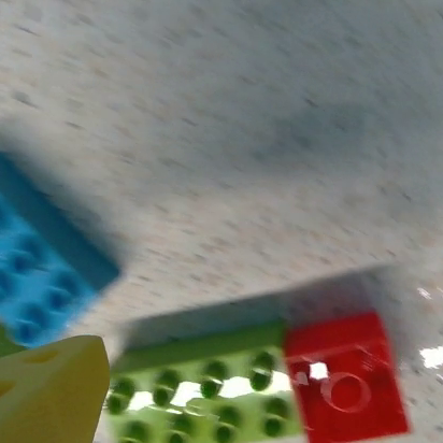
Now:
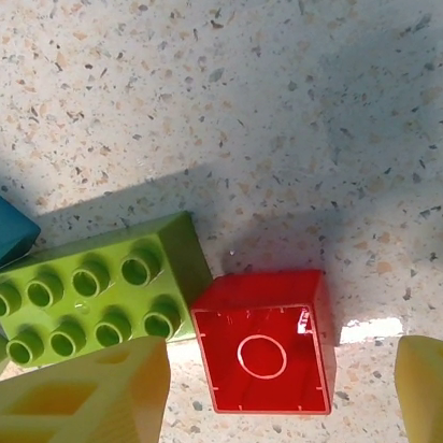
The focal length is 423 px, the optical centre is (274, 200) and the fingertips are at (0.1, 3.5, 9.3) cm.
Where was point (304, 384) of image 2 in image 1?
[385, 411]
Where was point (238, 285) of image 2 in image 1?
[313, 336]
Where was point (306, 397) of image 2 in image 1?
[388, 422]
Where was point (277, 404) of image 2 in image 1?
[365, 433]
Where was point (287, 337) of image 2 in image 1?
[366, 371]
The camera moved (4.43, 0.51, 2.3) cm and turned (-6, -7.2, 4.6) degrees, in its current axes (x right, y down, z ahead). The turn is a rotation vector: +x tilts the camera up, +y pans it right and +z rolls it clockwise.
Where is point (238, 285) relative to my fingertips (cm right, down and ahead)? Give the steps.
In image 1: (313, 336)
Lens distortion: small
Corrected for the turn = (313, 336) rotated by (6, 7.2, -4.6) degrees = (375, 285)
Parallax in x = 375 - 238 = 137 px
Pixels from centre = 375 - 274 = 101 px
Depth = (focal length * move right - pixels from centre * move ahead) / parallax = (423 * 4.43 - 101 * 2.3) / 137 = (1873.89 - 232.3) / 137 = 1641.59 / 137 = 12.0 cm
Right of the camera = (x - centre x) * depth / focal length = (238 - 274) * 12.0 / 423 = -1.0 cm
Down from the camera = (y - centre y) * depth / focal length = (285 - 200) * 12.0 / 423 = 2.4 cm
From the fingertips = (right, down, depth) - fingertips = (-1.0, 2.4, 12.0) - (0.1, 3.5, 9.3) = (-1.1, -1.1, 2.7) cm
Between the fingers? no
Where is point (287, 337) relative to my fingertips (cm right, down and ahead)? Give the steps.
In image 1: (366, 371)
Lens distortion: small
Corrected for the turn = (366, 371) rotated by (6, 7.2, -4.6) degrees = (431, 317)
Parallax in x = 431 - 287 = 144 px
Pixels from centre = 431 - 274 = 157 px
Depth = (focal length * move right - pixels from centre * move ahead) / parallax = (423 * 4.43 - 157 * 2.3) / 144 = (1873.89 - 361.1) / 144 = 1512.79 / 144 = 10.5 cm
Right of the camera = (x - centre x) * depth / focal length = (287 - 274) * 10.5 / 423 = 0.3 cm
Down from the camera = (y - centre y) * depth / focal length = (337 - 200) * 10.5 / 423 = 3.4 cm
From the fingertips = (right, down, depth) - fingertips = (0.3, 3.4, 10.5) - (0.1, 3.5, 9.3) = (0.2, -0.1, 1.2) cm
Between the fingers? maybe
